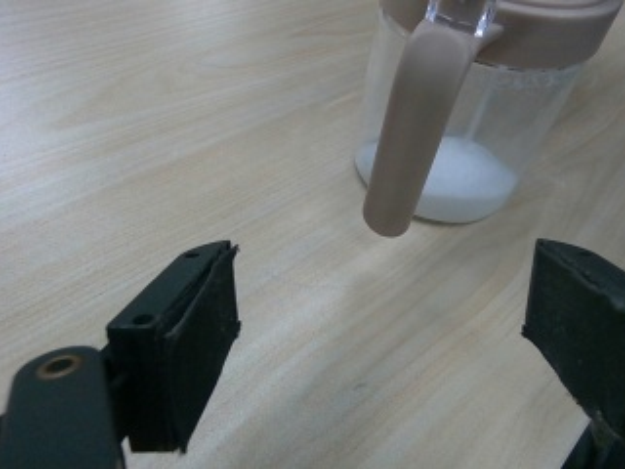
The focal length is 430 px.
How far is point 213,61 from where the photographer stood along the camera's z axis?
0.859ft

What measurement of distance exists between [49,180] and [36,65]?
3.83 inches

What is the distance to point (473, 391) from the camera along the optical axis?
0.455 feet

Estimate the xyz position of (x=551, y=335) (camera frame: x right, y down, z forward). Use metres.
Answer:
(0.051, 0.021, 0.086)

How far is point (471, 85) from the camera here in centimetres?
13.7

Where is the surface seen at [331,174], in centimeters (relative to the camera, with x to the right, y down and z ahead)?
(0.9, -2.9, 20.4)

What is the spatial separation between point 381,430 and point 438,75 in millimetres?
106

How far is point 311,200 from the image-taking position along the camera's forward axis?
192 mm

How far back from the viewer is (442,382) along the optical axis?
0.140m

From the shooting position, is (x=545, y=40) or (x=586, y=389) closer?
(x=586, y=389)

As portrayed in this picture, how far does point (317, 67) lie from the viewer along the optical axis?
26.6 cm

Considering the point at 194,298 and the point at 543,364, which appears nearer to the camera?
the point at 194,298

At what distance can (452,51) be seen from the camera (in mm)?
108

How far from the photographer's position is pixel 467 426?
0.131m

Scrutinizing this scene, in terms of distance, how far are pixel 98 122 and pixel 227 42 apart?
0.344 feet

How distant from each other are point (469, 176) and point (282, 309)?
9.0cm

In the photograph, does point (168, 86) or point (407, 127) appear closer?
point (407, 127)

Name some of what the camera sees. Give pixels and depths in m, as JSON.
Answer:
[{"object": "little white liquid", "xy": [458, 180], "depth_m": 0.166}, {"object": "pitcher", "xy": [483, 118], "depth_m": 0.146}]
